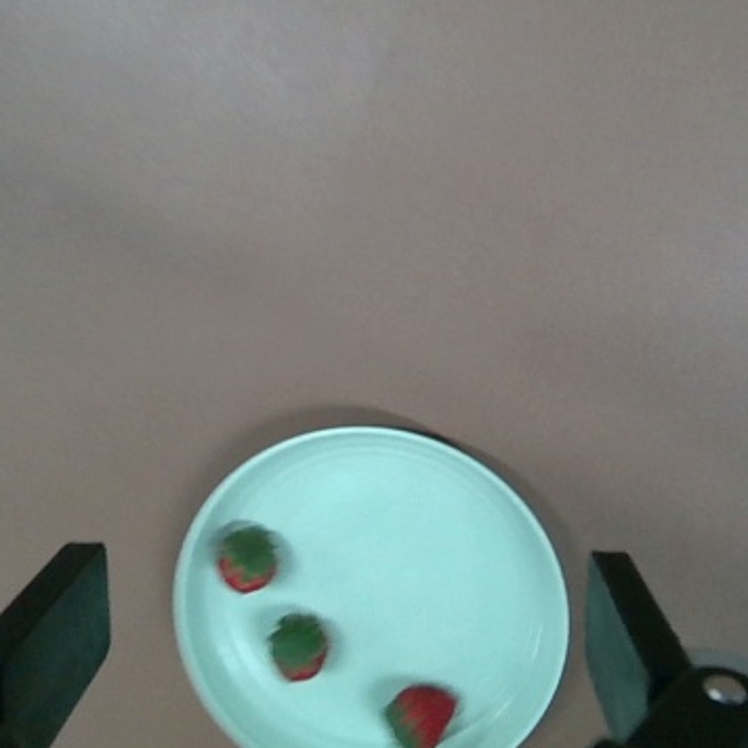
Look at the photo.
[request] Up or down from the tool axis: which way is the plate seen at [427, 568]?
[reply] down
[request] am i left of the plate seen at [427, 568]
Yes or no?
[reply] yes
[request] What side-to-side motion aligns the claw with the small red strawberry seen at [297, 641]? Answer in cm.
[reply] left: 4.2cm
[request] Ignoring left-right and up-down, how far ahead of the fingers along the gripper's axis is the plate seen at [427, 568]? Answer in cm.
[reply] 25.2cm
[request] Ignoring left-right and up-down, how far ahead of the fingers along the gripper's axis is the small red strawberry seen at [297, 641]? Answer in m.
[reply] 0.239m
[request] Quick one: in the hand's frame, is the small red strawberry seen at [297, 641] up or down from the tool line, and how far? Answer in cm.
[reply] down: 14.0cm
